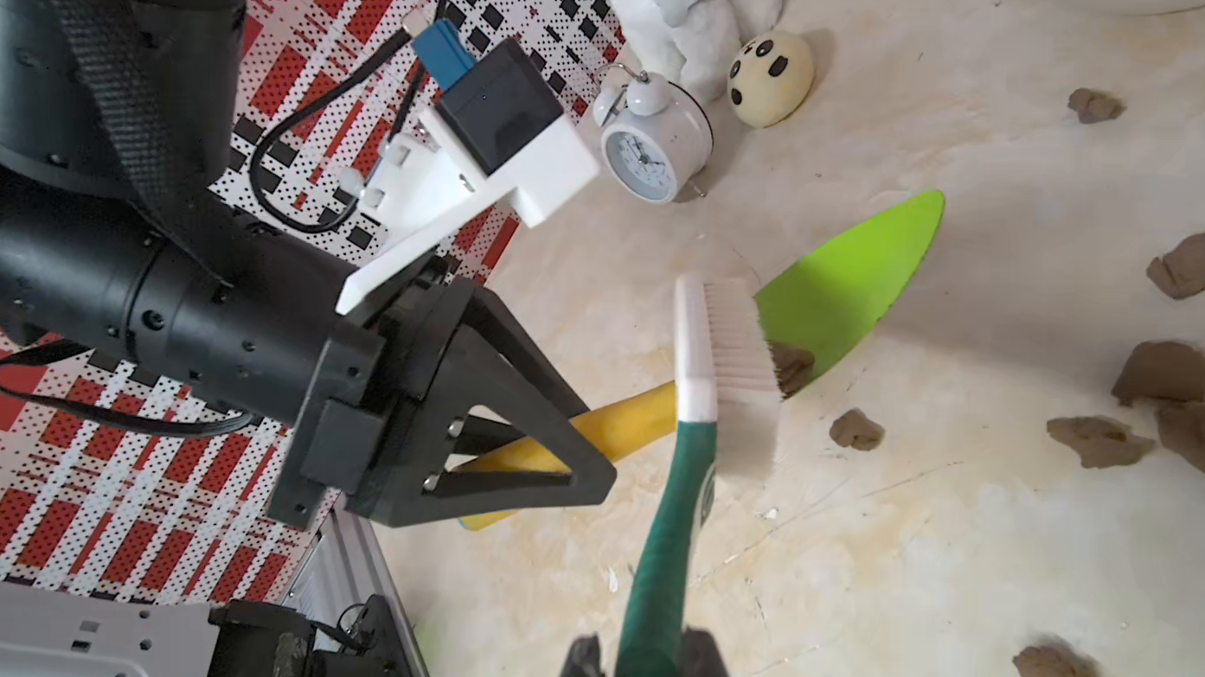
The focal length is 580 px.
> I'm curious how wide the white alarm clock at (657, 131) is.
9.4 centimetres
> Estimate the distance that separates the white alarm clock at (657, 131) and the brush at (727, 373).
31.7 centimetres
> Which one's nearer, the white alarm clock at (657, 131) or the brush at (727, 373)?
the brush
